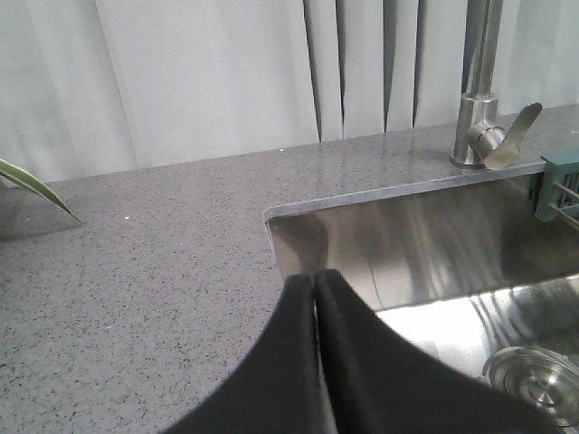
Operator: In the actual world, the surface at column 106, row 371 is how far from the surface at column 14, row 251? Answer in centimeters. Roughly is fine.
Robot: 25 cm.
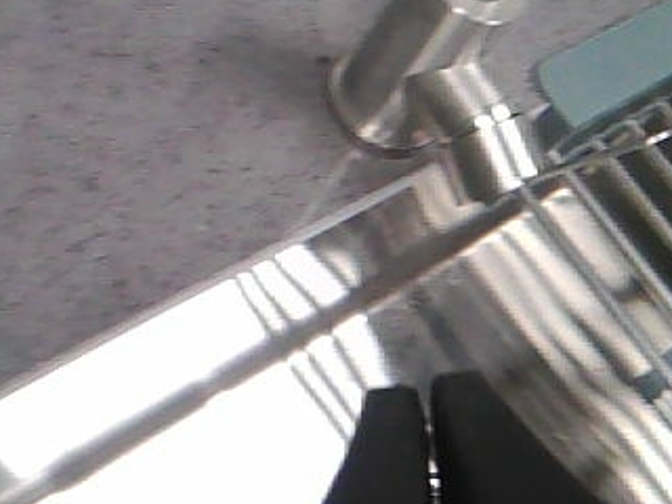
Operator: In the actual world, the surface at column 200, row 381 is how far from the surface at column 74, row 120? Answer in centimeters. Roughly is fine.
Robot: 11 cm.
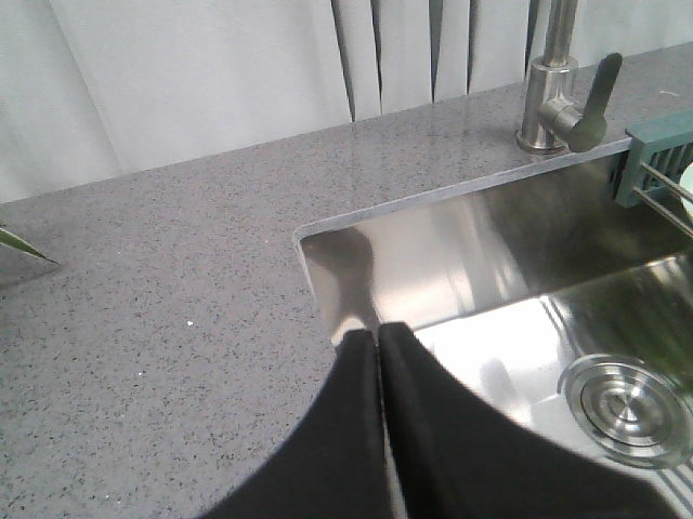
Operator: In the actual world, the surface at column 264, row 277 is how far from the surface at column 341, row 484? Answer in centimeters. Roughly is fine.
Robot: 42 cm.
